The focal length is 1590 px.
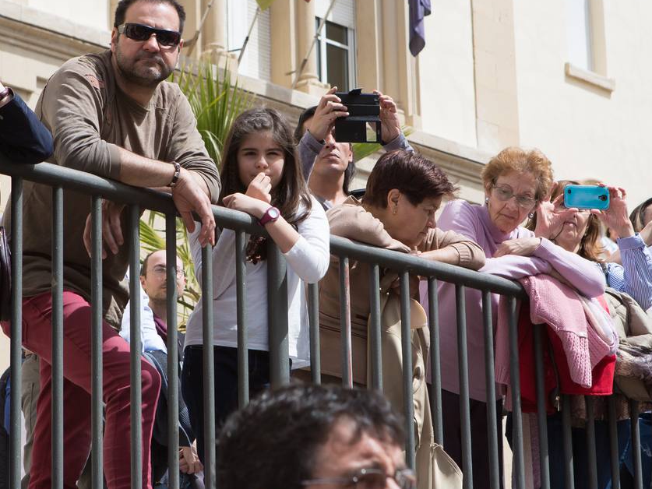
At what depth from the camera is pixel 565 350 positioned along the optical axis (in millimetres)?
6008

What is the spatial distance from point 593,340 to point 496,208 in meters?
0.81

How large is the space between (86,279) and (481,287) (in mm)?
1610

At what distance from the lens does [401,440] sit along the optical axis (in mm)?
3252

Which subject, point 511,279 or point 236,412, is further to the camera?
point 511,279

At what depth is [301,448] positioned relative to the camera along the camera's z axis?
3.11 metres

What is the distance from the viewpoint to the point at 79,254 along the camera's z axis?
4.98 m

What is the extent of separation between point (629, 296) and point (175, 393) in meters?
2.48

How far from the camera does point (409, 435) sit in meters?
5.32

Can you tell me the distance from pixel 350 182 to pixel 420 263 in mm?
1213

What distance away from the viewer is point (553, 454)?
6263mm

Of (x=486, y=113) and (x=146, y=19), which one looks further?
(x=486, y=113)

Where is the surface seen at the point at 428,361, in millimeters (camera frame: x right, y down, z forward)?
(376, 430, 5862)

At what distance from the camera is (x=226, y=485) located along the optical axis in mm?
3169

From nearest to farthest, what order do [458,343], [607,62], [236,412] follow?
1. [236,412]
2. [458,343]
3. [607,62]

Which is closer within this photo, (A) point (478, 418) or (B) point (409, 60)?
(A) point (478, 418)

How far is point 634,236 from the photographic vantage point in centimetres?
718

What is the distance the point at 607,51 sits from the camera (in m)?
20.8

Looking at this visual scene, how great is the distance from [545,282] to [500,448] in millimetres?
652

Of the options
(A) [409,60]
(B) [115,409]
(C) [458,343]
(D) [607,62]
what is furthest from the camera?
(D) [607,62]

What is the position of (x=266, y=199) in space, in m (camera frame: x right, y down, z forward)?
(-0.20, -0.15, 5.20)

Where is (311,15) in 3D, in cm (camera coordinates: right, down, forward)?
(-15, -237, 1647)

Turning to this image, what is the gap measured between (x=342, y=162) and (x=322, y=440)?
3148 mm
